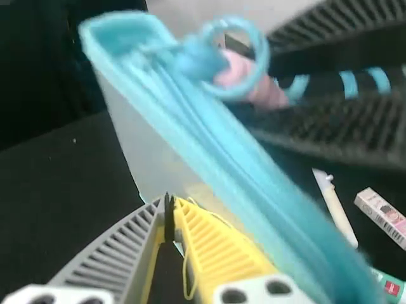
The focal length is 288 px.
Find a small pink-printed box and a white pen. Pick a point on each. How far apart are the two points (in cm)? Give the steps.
Small pink-printed box: at (380, 213), depth ≈ 27.4 cm
White pen: at (332, 202), depth ≈ 30.3 cm
Offset across the image ≈ 3.2 cm
Depth offset = 30.3 − 27.4 = 2.9 cm
Straight-line distance = √(offset across the image² + depth offset²) = √(3.2² + 2.9²) = 4.3 cm
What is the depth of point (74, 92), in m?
0.72
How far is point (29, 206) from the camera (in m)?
0.40
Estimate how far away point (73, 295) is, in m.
0.07
